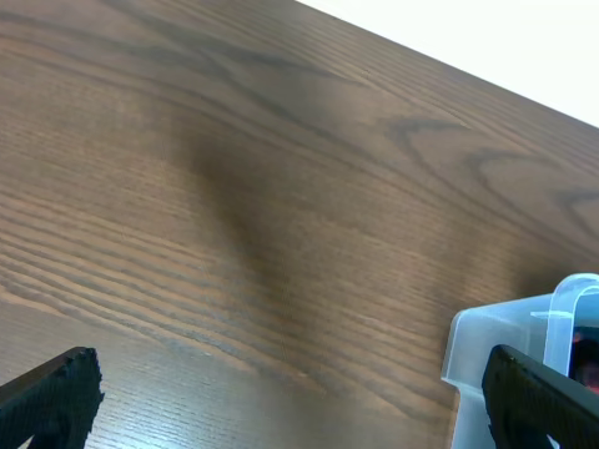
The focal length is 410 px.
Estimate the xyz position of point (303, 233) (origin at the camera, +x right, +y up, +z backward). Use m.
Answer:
(0.003, -0.008, -0.359)

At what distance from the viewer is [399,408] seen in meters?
0.35

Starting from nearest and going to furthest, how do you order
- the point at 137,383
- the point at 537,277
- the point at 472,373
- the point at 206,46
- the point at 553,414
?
the point at 553,414
the point at 137,383
the point at 472,373
the point at 206,46
the point at 537,277

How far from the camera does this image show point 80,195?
32.1 centimetres

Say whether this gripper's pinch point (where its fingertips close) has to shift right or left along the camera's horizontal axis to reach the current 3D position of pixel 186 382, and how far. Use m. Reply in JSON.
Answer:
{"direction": "left", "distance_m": 0.083}

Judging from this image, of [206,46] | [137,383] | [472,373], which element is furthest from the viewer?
[206,46]

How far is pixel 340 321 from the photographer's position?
351 mm

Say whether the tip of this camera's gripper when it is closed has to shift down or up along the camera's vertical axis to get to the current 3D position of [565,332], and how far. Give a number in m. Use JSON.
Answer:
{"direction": "down", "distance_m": 0.028}

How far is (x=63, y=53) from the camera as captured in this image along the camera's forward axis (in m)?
0.34

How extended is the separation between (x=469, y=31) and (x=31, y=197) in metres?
0.42

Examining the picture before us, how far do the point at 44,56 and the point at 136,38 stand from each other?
3.13 inches

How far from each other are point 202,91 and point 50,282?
20.5 cm

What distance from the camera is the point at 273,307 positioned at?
340 mm

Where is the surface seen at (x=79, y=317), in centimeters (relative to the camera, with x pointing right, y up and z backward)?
(-16.9, -7.1, -30.2)

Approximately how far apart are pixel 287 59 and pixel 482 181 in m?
0.23

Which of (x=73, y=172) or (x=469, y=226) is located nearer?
(x=73, y=172)

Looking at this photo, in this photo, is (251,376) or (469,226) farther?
(469,226)

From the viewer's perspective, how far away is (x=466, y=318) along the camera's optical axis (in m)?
0.37

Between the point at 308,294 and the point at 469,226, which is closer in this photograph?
the point at 308,294

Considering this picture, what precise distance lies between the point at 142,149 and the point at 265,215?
0.12m

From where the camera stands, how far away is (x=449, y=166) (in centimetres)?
41.0

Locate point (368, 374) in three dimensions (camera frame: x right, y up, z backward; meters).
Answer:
(0.059, -0.128, -0.347)

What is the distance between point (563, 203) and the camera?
1.419 ft

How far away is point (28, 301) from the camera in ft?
0.97

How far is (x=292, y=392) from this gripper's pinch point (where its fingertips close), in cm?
25.5

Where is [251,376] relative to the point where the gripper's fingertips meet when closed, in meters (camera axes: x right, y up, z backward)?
(-0.034, -0.088, -0.229)

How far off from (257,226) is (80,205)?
145 millimetres
